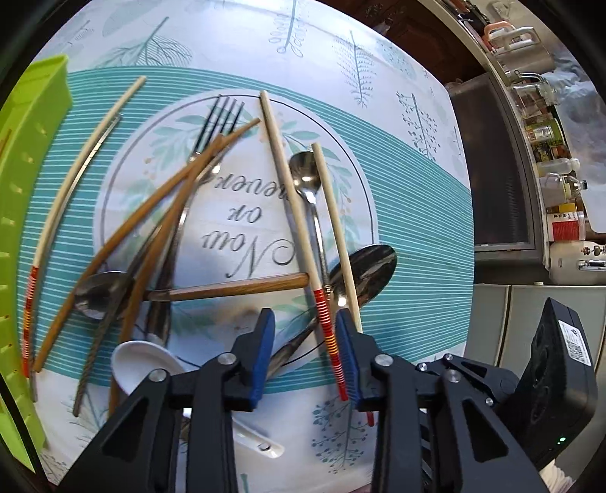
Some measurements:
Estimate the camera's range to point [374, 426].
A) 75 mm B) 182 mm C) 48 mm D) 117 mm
B
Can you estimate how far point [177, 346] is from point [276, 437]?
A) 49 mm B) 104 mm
B
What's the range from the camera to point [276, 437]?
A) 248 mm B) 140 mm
B
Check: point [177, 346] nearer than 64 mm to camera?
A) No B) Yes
A
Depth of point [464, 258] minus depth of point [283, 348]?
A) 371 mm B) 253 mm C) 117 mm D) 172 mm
C
